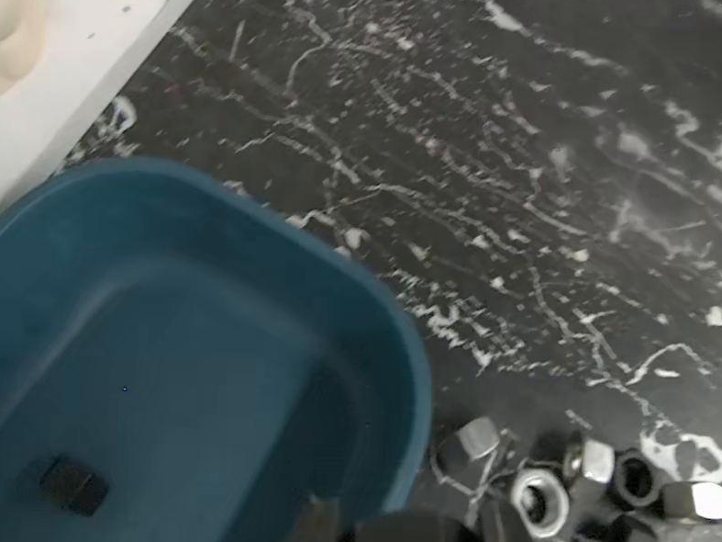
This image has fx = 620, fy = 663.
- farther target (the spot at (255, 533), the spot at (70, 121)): The spot at (70, 121).
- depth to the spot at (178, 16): 346mm.
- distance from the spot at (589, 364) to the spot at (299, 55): 217mm.
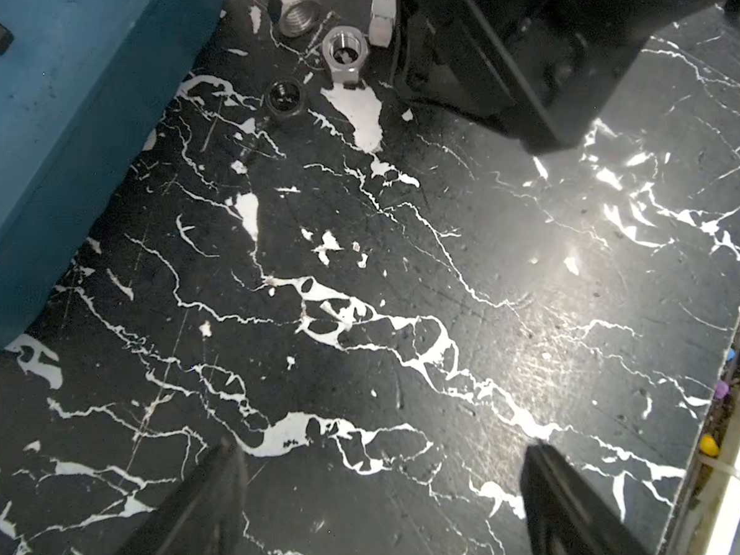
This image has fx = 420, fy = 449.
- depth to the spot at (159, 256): 205mm.
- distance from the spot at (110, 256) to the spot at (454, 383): 173mm.
